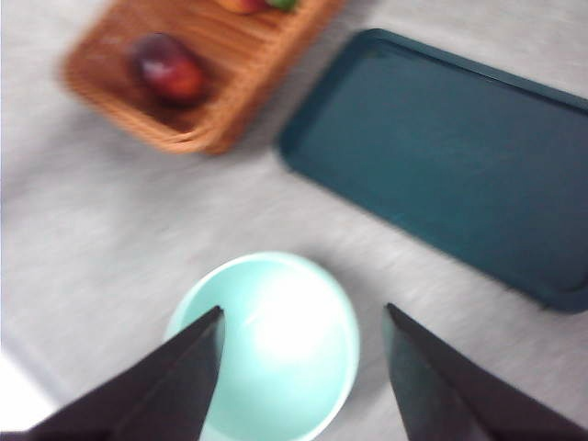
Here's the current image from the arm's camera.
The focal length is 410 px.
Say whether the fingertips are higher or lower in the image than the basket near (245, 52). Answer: lower
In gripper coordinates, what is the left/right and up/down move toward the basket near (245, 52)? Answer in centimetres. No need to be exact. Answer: 5 centimeters left, 8 centimeters up
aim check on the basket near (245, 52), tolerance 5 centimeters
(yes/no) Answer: no
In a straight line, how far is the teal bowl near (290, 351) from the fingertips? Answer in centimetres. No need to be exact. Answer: 19 centimeters
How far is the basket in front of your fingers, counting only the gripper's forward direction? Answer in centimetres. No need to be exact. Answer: 33 centimeters
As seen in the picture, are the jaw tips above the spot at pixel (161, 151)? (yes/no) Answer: no
